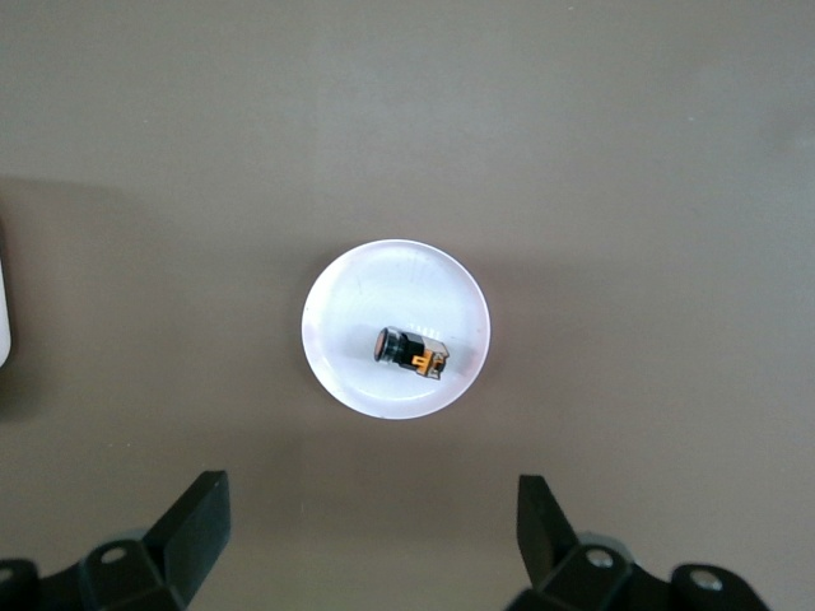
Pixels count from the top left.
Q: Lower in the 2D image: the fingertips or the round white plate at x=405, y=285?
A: the fingertips
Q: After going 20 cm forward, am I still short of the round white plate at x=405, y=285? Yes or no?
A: yes
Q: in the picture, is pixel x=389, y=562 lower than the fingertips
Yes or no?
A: yes
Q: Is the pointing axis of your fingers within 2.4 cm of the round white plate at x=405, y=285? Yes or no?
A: no
